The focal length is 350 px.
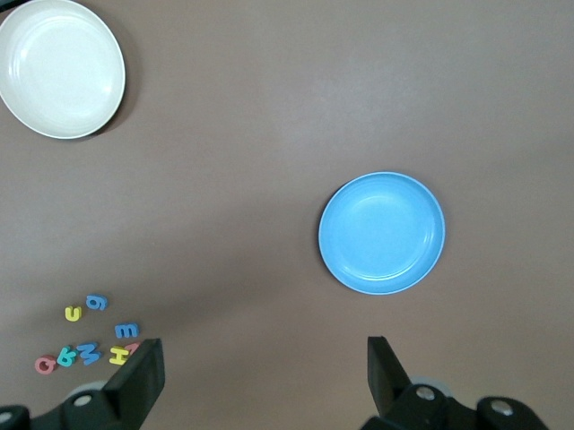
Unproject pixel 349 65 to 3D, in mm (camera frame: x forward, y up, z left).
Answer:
(525, 229, -92)

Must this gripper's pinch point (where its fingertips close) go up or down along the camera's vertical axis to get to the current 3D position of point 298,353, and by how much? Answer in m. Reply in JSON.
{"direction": "down", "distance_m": 0.181}

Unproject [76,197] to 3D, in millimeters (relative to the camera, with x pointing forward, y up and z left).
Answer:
(568, 31, 350)

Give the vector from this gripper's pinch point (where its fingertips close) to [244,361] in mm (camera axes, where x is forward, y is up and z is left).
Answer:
(448, -197, 68)

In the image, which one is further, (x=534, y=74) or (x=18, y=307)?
(x=18, y=307)

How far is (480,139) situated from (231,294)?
1.553 ft

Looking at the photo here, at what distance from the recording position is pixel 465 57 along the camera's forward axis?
0.52 m

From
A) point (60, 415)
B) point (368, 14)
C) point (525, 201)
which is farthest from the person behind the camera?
point (525, 201)

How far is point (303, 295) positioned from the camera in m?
0.59

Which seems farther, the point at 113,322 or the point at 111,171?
the point at 113,322

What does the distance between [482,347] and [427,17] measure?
1.793 feet

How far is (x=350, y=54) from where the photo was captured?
523mm

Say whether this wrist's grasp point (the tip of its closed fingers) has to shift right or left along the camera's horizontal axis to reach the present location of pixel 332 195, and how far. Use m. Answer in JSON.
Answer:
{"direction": "right", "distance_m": 0.080}

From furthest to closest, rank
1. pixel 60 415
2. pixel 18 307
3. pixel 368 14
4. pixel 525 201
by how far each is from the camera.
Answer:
pixel 18 307, pixel 525 201, pixel 368 14, pixel 60 415

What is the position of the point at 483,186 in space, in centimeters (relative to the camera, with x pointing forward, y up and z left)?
(55.1, 4.7, -31.2)

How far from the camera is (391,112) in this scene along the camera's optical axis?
0.54m

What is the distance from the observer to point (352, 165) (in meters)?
0.55

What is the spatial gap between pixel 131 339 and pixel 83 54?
0.47m

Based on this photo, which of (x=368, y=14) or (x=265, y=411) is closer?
(x=368, y=14)

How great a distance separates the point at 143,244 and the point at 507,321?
0.63 m

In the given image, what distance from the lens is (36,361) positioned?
0.61m

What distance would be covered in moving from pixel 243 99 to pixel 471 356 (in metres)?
0.58

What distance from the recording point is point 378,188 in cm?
55.1

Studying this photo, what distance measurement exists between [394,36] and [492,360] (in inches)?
22.29

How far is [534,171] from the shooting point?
1.790ft

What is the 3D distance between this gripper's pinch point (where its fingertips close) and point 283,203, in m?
0.41

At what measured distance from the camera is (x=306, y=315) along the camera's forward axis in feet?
1.95
